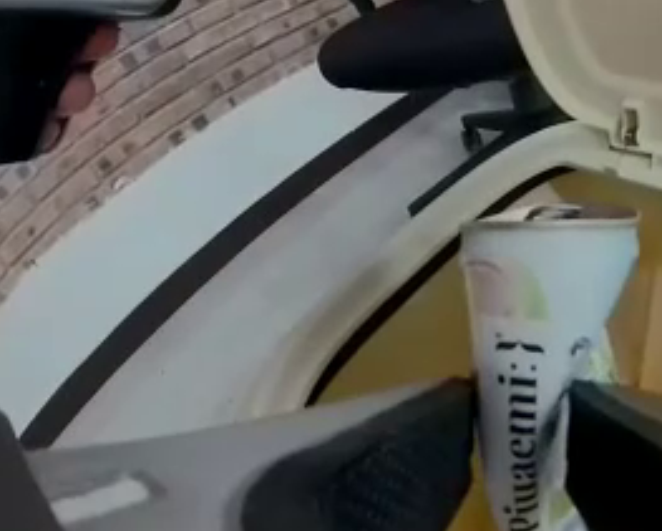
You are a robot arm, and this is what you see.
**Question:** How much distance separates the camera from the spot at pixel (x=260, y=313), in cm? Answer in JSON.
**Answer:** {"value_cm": 102.9}

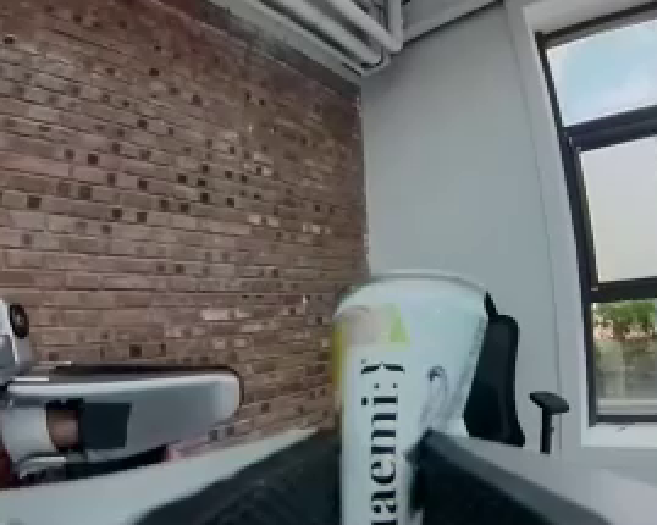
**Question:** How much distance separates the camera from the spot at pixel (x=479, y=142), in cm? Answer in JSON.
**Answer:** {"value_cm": 169.0}

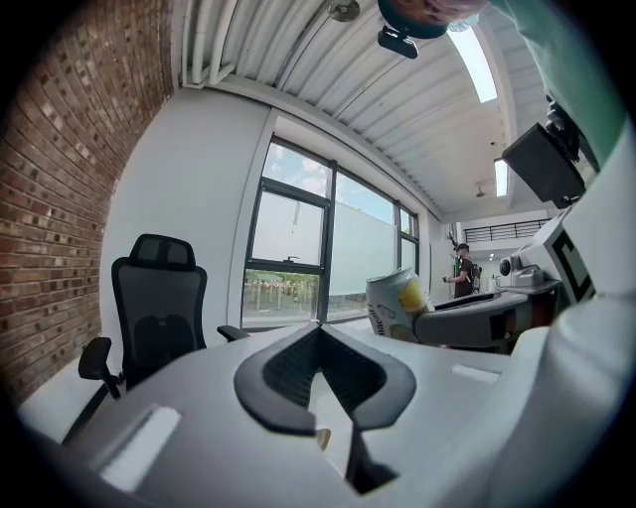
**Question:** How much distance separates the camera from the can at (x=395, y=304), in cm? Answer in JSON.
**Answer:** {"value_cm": 12.7}

